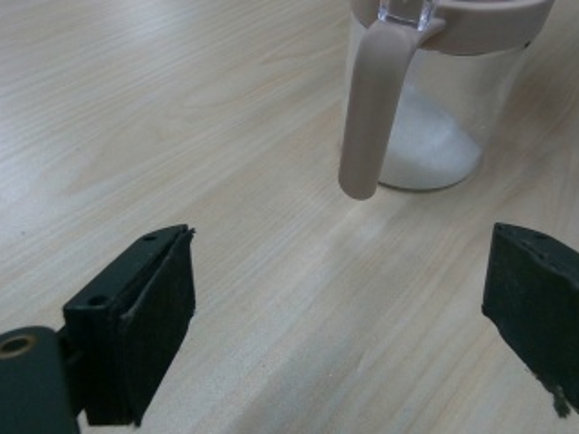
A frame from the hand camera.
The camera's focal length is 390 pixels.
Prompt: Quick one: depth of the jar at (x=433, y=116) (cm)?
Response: Roughly 16.6 centimetres from the viewpoint.

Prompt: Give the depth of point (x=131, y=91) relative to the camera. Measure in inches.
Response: Roughly 10.4 inches.

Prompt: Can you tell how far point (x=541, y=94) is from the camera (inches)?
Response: 10.2 inches.

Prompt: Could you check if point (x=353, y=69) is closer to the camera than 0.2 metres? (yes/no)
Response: Yes.

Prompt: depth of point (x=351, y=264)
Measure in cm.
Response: Its depth is about 17.4 centimetres.

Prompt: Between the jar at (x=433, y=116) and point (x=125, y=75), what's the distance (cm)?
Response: Close to 21.4 centimetres.

